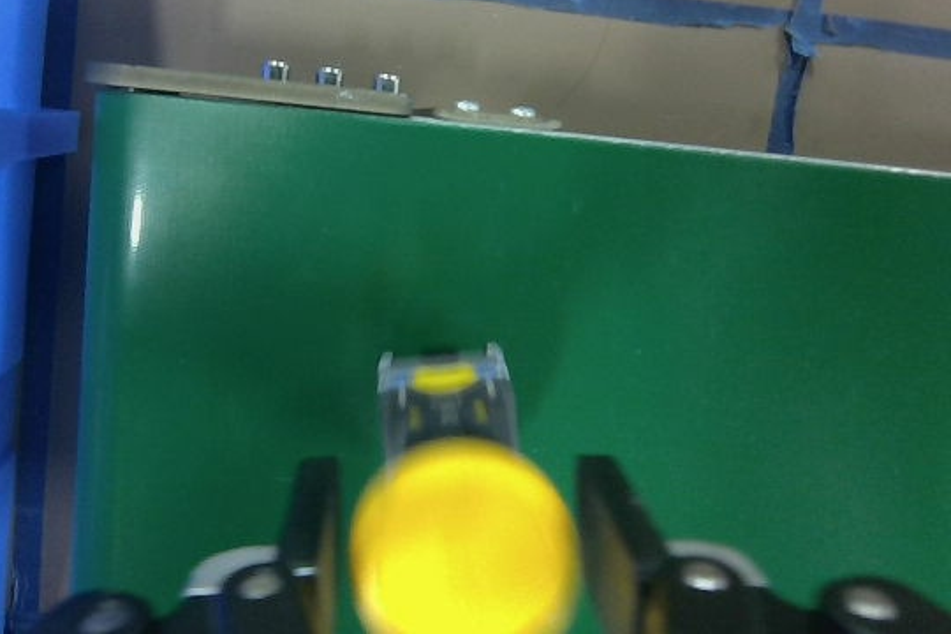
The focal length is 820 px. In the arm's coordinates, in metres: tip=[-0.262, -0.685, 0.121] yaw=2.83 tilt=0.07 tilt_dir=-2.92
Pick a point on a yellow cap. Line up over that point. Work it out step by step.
Yellow cap: at (467, 538)
Where the gripper would land: (455, 507)
Offset right in the image ≈ 0.000 m
Offset up in the image ≈ 0.000 m
Image right, in the arm's axes = (cos(yaw), sin(yaw)) = (cos(2.83), sin(2.83)) = (-0.952, 0.307)
Image up, in the arm's axes = (-sin(yaw), cos(yaw)) = (-0.307, -0.952)
Move = offset right * image right + offset up * image up = 0.000 * (-0.952, 0.307) + 0.000 * (-0.307, -0.952) = (0.000, 0.000) m
New position = tip + move = (-0.262, -0.685) + (0.000, 0.000) = (-0.262, -0.685) m
Length of the move = sqrt(0.000^2 + 0.000^2) = 0.000 m
Lined up already (within 0.02 m)? 0.000 < 0.02, so yes
